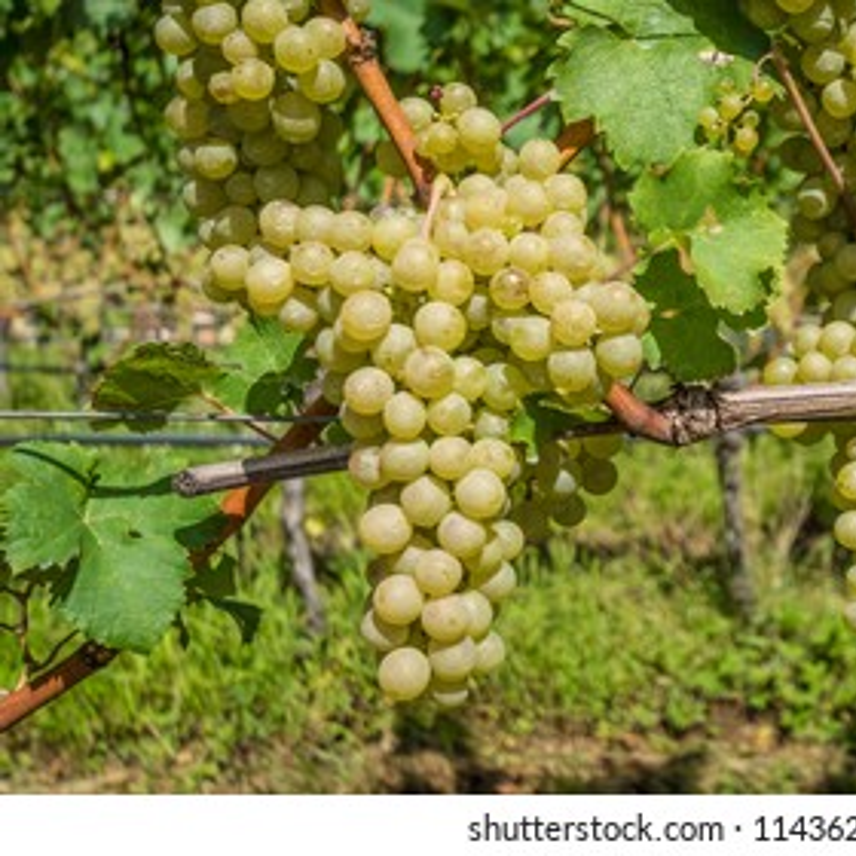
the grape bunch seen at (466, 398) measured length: 176 millimeters
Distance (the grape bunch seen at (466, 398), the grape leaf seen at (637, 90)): 129 millimeters
